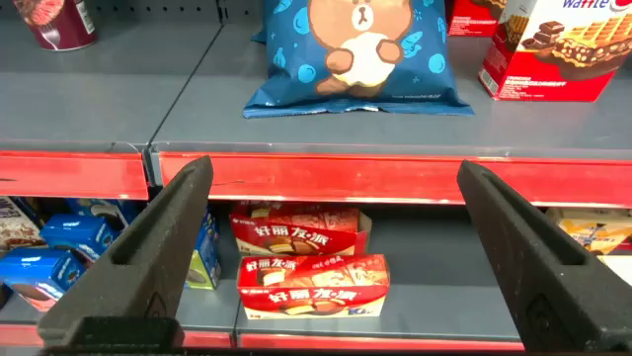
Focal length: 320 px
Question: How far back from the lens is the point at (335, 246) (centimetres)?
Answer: 59.9

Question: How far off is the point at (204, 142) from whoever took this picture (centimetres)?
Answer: 27.1

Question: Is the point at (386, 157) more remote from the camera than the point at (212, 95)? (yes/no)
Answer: no

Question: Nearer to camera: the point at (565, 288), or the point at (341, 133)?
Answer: point at (565, 288)

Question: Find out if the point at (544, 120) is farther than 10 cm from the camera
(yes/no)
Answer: yes

